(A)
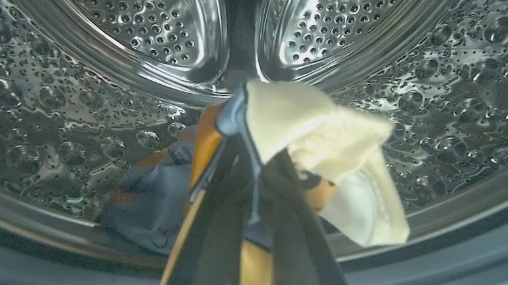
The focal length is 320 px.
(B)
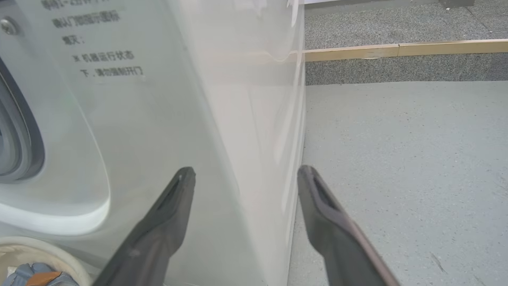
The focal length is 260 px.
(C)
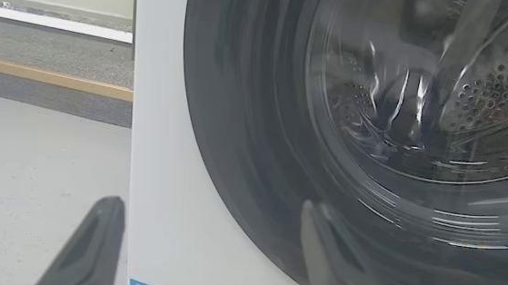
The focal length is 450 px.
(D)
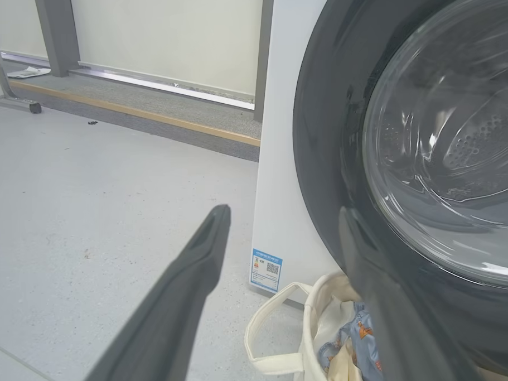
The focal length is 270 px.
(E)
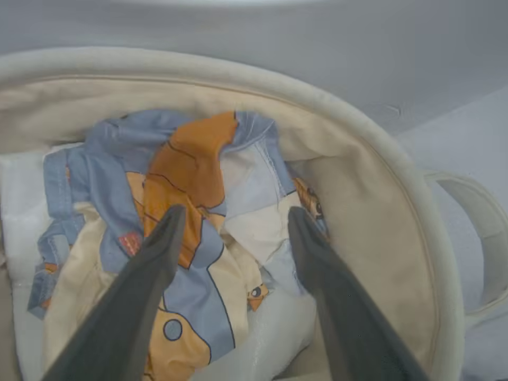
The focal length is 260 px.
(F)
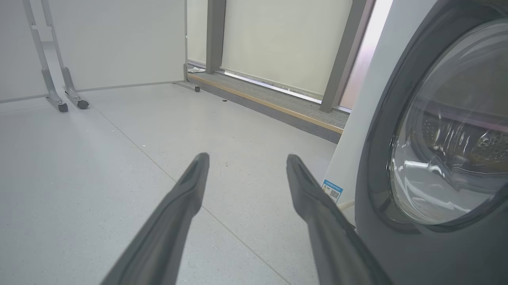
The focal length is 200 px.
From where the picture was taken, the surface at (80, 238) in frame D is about 0.735 m away.
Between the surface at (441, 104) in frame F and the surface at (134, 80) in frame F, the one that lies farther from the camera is the surface at (134, 80) in frame F.
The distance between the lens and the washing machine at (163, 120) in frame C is 0.399 m.
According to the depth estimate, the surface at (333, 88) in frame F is 1.257 m from the camera.
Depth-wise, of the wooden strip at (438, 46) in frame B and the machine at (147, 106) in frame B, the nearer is the machine.
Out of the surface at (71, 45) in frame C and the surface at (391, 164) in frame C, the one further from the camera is the surface at (71, 45) in frame C.
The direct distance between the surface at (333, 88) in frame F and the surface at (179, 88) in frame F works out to 1.283 m.
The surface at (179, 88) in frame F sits 1.739 m from the camera.
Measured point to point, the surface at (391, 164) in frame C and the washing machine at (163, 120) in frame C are 0.206 m apart.
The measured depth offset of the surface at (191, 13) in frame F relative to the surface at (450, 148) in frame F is 1.441 m.
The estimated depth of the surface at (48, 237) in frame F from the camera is 0.475 m.
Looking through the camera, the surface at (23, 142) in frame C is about 0.960 m away.
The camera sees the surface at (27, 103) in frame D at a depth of 1.399 m.
